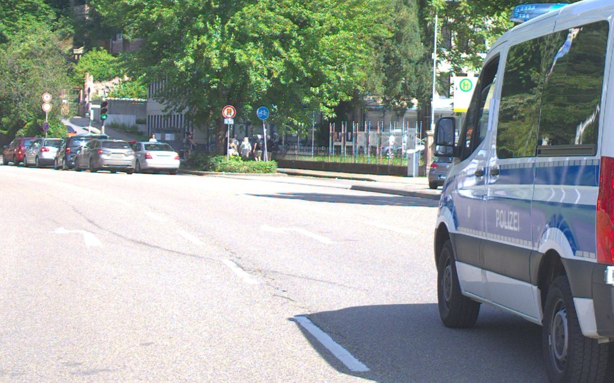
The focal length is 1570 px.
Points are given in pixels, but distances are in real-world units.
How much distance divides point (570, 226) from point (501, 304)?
217cm

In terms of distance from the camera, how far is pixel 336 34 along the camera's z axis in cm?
7236

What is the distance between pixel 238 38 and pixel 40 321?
57713 mm

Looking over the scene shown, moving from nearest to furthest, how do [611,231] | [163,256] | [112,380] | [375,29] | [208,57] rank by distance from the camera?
[611,231], [112,380], [163,256], [208,57], [375,29]

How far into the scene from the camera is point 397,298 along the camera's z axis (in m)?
14.8

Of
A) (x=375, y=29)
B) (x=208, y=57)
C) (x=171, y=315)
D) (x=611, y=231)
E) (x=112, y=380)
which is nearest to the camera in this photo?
(x=611, y=231)

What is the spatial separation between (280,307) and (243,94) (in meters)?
61.9

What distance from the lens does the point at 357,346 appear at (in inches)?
444

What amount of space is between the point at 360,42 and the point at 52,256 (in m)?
53.8

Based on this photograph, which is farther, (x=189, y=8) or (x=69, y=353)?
(x=189, y=8)

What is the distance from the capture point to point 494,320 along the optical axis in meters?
11.9

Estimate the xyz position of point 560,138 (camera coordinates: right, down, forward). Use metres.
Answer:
(1.51, -0.31, 9.34)

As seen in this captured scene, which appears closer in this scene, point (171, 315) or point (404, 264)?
point (171, 315)

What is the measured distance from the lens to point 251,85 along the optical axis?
240ft

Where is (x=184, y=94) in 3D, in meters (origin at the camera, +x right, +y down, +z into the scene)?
(-6.13, -4.83, 78.53)

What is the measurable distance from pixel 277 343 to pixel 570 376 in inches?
118

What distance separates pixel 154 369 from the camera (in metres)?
10.2

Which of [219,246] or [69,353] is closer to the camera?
[69,353]

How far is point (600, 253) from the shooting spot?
850cm

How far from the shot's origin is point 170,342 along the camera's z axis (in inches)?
451

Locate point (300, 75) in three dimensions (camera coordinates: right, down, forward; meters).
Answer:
(-0.27, -5.19, 70.73)

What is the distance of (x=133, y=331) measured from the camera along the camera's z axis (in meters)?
12.1

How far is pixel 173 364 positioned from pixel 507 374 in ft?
7.35
